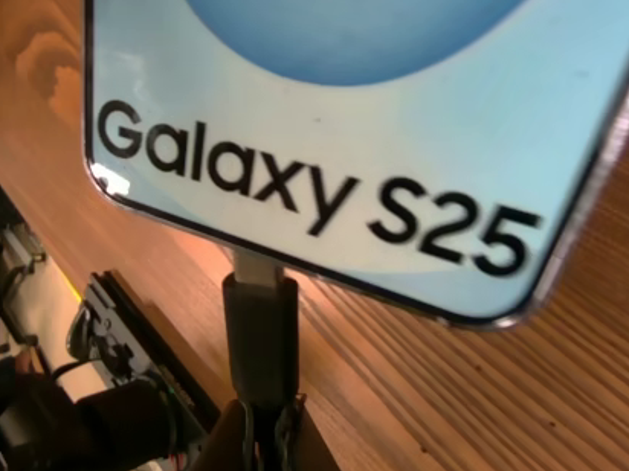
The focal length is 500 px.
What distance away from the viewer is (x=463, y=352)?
0.899 feet

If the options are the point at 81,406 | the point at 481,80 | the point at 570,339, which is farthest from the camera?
the point at 81,406

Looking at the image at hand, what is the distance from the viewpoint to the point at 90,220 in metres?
0.48

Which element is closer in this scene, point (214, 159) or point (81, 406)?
point (214, 159)

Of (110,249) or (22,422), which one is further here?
(110,249)

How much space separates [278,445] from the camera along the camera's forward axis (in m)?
0.07

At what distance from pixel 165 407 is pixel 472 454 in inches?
8.60

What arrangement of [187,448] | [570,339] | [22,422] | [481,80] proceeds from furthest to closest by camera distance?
[187,448]
[22,422]
[570,339]
[481,80]

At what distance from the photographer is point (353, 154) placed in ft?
0.20

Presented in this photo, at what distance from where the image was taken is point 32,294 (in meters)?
2.11

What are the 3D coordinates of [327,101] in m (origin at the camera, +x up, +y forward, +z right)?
(0.016, 0.061, 0.001)

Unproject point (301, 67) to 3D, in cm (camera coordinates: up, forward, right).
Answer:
(2.1, 6.1, -0.2)

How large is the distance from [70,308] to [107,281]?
5.554 ft

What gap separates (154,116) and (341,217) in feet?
0.10

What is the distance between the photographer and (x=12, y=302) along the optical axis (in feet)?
7.36

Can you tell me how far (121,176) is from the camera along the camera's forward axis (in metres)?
0.07

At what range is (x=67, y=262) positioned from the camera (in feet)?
1.66

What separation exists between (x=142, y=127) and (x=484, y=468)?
0.890ft

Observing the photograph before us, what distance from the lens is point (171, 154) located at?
7.0cm

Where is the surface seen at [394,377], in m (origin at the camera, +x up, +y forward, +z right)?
(-0.084, 0.298, 0.047)

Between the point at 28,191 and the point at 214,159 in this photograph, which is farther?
the point at 28,191

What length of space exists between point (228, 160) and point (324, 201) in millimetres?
15
